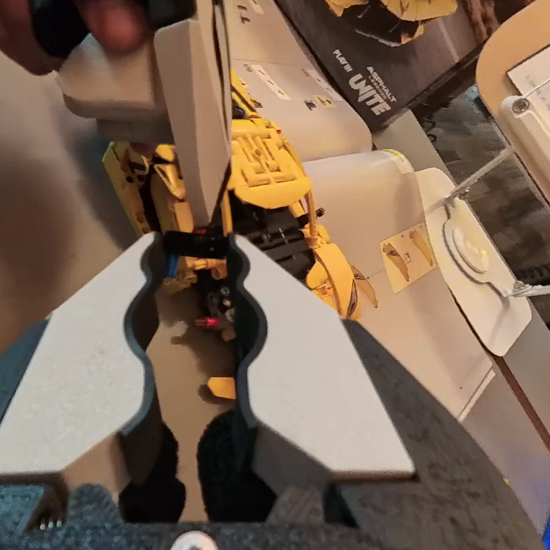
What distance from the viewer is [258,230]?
26.1cm

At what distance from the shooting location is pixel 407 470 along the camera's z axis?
0.222ft

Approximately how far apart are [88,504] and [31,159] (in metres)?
0.228

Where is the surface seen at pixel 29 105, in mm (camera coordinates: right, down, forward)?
(-156, -108, 232)

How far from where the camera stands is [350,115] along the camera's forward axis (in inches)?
17.98

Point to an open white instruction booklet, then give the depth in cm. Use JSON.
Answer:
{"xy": [361, 195], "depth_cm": 37.7}

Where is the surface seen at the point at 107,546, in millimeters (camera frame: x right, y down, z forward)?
(-21, 34, 47)

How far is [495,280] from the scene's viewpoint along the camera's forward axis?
0.549 m

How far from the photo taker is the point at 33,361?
75mm

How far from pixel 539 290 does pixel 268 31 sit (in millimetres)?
414

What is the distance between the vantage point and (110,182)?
24.9cm

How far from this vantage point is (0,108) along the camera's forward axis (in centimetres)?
21.7

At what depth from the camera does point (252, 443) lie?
7.1cm
